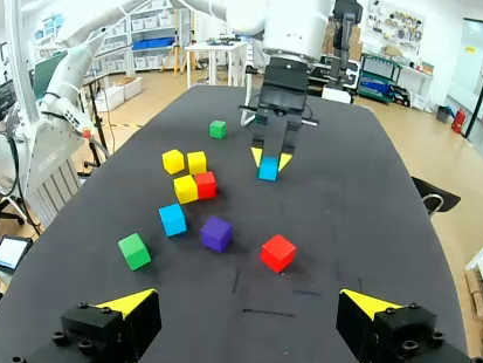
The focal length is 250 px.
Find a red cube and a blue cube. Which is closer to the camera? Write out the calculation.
Red cube: pixel (277, 253), depth ≈ 29.0 cm
Blue cube: pixel (171, 214), depth ≈ 32.1 cm
Compare the depths: 29.0 < 32.1
Closer to the camera: red cube
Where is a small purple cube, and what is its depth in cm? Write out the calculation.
Location: (218, 232)
Edges: (210, 247), (223, 221)
Span in pixels = √((223 - 210)² + (247 - 221)²) = 29 px
Real span ≈ 3.8 cm
Distance = focal length · real span / span in pixels = 250 · 3.8 / 29 = 32.8 cm
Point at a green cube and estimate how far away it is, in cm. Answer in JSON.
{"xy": [135, 251], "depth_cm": 27.0}
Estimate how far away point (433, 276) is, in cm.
29.2
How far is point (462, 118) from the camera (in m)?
2.98
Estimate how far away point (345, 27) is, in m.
1.90
